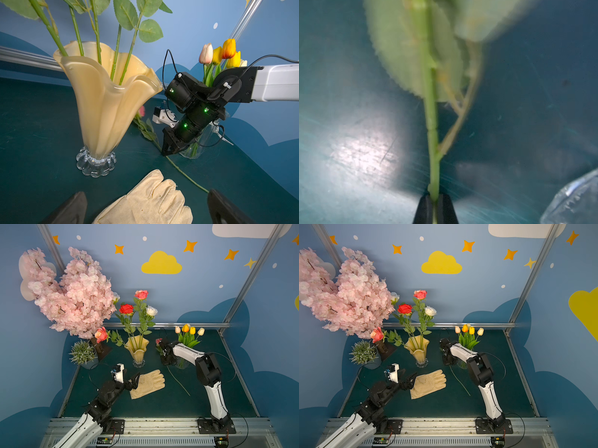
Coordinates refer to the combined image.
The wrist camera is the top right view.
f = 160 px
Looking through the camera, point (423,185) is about 88 mm away.
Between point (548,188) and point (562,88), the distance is 51 mm.
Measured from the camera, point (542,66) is 76 mm away.
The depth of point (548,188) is 95 mm.
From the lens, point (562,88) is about 79 mm away.
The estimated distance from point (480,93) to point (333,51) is 65 mm.
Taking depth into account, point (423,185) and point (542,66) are 79 mm apart.
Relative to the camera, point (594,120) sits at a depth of 85 mm.
